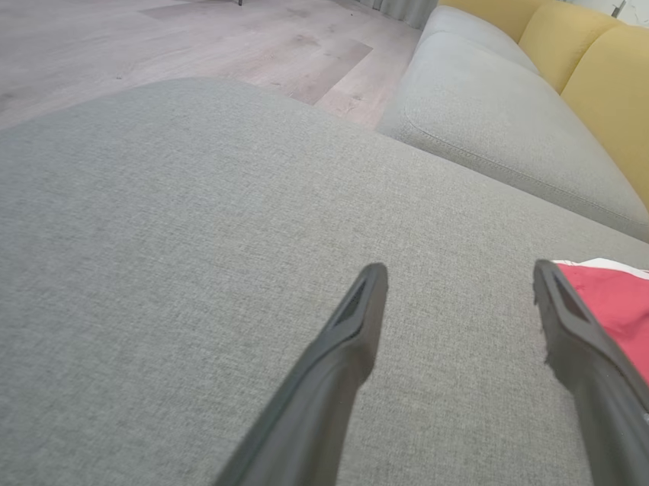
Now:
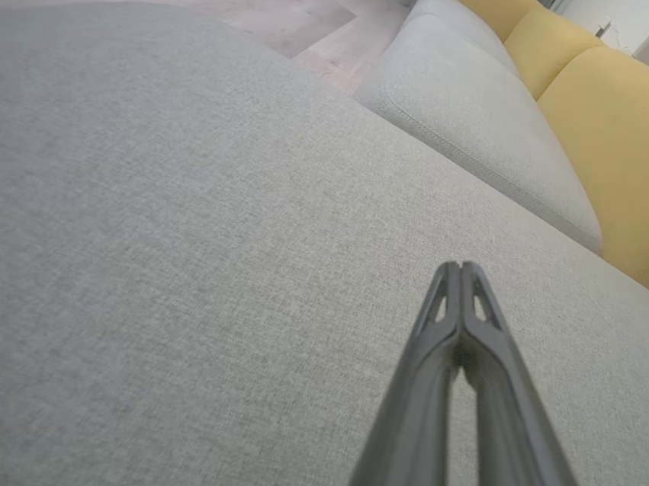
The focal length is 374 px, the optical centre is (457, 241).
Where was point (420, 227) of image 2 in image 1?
[453, 247]
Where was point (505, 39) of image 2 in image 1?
[518, 39]
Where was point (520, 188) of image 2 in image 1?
[555, 187]
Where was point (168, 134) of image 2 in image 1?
[205, 199]
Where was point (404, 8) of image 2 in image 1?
[416, 31]
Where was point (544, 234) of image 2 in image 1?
[585, 231]
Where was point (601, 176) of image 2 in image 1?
[640, 159]
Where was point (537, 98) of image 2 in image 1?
[560, 91]
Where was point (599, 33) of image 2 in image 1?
[615, 12]
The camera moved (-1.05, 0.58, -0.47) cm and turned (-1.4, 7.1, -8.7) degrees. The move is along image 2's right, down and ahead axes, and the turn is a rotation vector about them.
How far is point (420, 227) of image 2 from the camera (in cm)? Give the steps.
In image 1: (453, 247)
Lens distortion: small
With the camera's turn undone = (453, 247) rotated by (1.4, -7.1, 8.7) degrees = (406, 234)
Parallax in x = 406 - 420 = -14 px
Pixels from centre = 406 - 457 = -51 px
Depth = (focal length · move right - pixels from centre · move ahead) / parallax = (374 · (-1.05) - (-51) · (-0.47)) / (-14) = (-392.7 - 23.97) / (-14) = -416.67 / (-14) = 29.8 cm
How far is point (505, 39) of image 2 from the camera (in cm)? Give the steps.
In image 1: (518, 39)
Lens distortion: small
With the camera's turn undone = (518, 39) rotated by (1.4, -7.1, 8.7) degrees = (502, 39)
Parallax in x = 502 - 505 = -3 px, too small to triangulate
Depth by eye ≈ 259.9 cm
